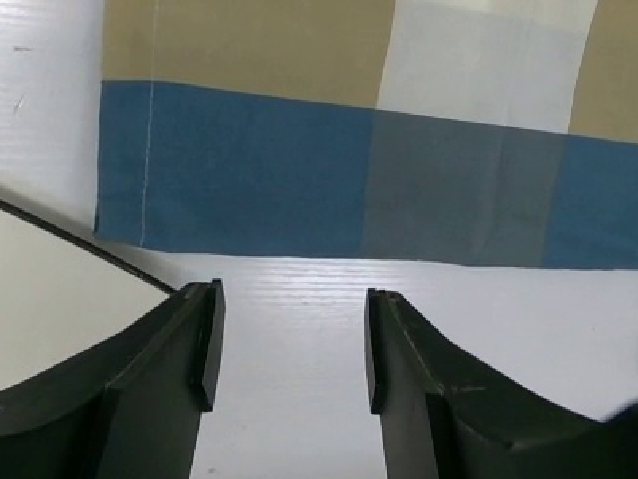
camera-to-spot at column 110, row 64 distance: 29 centimetres
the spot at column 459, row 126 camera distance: 37 centimetres
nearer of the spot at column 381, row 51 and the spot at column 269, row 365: the spot at column 381, row 51
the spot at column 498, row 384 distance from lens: 9 centimetres
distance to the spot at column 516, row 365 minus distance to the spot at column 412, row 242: 8 centimetres
